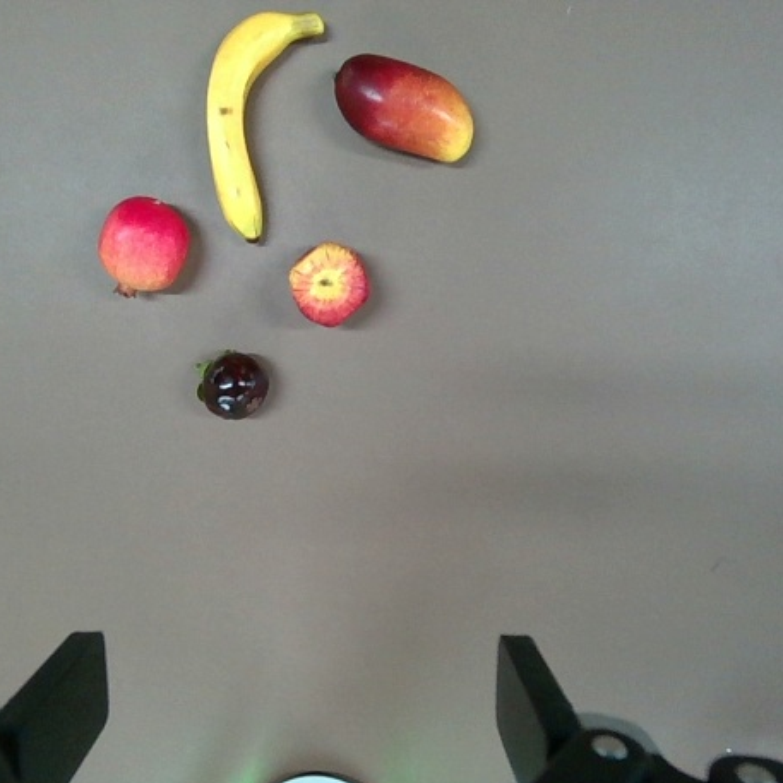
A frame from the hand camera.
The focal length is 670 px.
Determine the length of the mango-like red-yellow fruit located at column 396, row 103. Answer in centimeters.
I'd say 11.7 centimeters.
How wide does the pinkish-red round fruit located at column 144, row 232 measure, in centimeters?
I'd estimate 7.7 centimeters.
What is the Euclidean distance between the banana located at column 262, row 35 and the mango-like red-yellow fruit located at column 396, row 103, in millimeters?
Roughly 128 millimeters in a straight line.
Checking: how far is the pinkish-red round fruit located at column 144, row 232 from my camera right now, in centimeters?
Approximately 54.6 centimeters.
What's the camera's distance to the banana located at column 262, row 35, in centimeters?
54.3 centimeters or so.
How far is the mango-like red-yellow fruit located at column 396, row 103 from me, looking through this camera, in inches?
Close to 20.7 inches.
